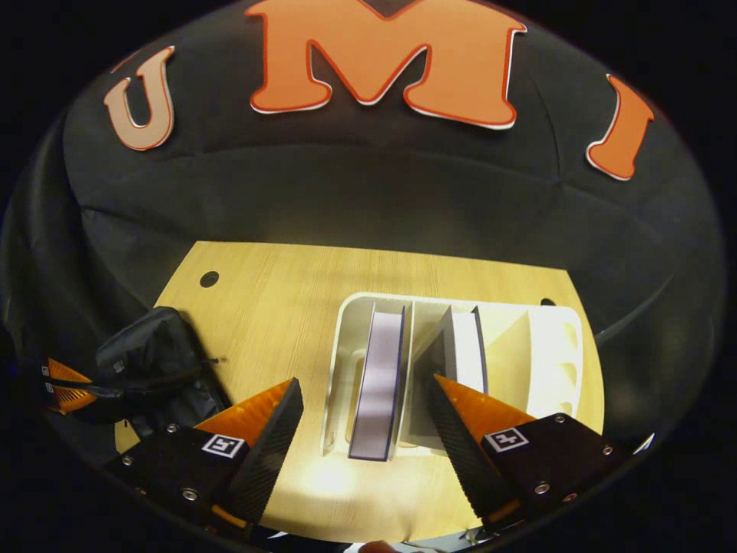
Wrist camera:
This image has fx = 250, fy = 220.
Query: camera to the schoolbag located at [155, 369] distance pls
In m, please. Return JSON.
Result: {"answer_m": 0.279}
Query: Is it the case that the bookshelf located at [554, 346] lies farther from the camera than the purple-edged book located at [379, 377]? Return JSON.
Result: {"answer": true}
Query: how far past point [389, 469] is point [240, 333], depth-wise
In m, please. Return JSON.
Result: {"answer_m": 0.158}
Query: I'm trying to figure out if point [521, 246] or point [351, 382] is closer to the camera. Which? Return JSON.
Result: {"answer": "point [351, 382]"}
Query: Roughly how much farther back than point [393, 153] is point [310, 259]? In m, please. Return JSON.
Result: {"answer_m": 0.231}
Query: What's the depth of point [176, 178] in this frame? In m, please. Return JSON.
Result: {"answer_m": 0.369}
